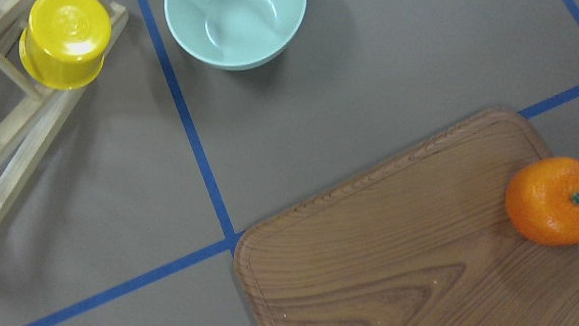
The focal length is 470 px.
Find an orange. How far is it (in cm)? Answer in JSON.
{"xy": [543, 190], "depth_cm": 37.1}
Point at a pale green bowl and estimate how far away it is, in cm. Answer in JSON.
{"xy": [235, 1], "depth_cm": 49.7}
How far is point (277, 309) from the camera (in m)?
0.413
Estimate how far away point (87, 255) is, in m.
0.451
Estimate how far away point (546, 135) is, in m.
0.442
